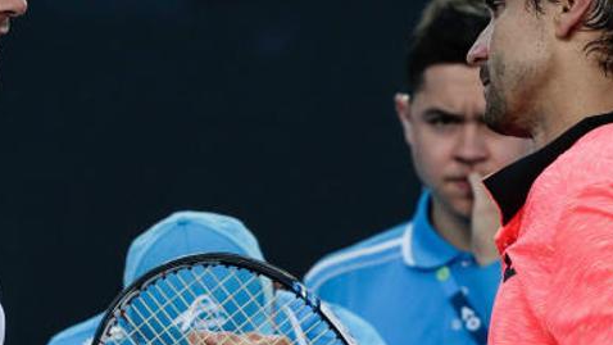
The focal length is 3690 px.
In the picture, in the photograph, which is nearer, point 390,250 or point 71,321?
point 390,250

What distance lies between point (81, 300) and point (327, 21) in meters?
1.18

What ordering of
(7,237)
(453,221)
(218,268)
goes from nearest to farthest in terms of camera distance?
(218,268) < (453,221) < (7,237)

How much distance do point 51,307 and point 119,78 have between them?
76 centimetres

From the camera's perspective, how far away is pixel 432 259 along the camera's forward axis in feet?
31.2

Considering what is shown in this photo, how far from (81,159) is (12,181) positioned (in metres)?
0.23

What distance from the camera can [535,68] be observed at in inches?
222

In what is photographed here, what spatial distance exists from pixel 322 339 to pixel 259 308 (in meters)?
0.98

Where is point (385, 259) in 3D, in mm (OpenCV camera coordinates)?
(208, 230, 9747)

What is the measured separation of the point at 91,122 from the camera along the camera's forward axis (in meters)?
11.6

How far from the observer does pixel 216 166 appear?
38.4 ft

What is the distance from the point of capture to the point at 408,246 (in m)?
9.72

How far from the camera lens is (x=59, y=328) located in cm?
1161

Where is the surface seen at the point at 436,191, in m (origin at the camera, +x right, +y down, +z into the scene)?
(0.34, 0.05, 9.68)

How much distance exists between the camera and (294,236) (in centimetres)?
1179

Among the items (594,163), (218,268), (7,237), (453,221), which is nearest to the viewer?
(594,163)

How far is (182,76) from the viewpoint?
11.6 metres

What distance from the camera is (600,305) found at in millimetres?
4995

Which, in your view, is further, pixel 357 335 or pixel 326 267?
pixel 326 267

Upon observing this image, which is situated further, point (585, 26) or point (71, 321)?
point (71, 321)

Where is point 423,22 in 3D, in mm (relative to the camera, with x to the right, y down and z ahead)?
(314, -401, 9889)

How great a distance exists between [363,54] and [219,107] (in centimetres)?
49

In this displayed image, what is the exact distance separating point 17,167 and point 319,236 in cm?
100
